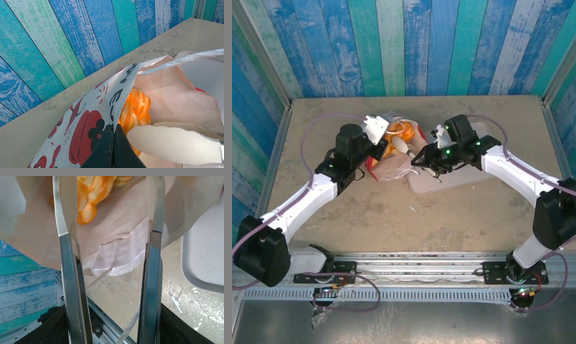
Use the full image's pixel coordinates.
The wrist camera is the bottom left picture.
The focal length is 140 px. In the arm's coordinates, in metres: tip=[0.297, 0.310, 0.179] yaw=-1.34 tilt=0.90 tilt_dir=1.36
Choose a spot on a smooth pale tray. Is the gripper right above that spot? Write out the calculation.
Smooth pale tray: at (206, 256)
Spot straight below the gripper: (198, 269)
Error right in the image: about 0.009 m
Error up in the image: about 0.021 m
Image right, in the arm's axes = (cos(yaw), sin(yaw)) = (cos(-1.34), sin(-1.34)) = (0.229, -0.973)
Image up, in the arm's axes = (-sin(yaw), cos(yaw)) = (0.973, 0.229)
Move = error right * image right + error up * image up = 0.009 * (0.229, -0.973) + 0.021 * (0.973, 0.229) = (0.022, -0.004) m
Goal = tip + move = (0.297, 0.310) + (0.022, -0.004) = (0.319, 0.306) m
Length of the move = sqrt(0.022^2 + (-0.004)^2) = 0.022 m
Lined up (within 0.02 m)? 0.022 >= 0.02, so no
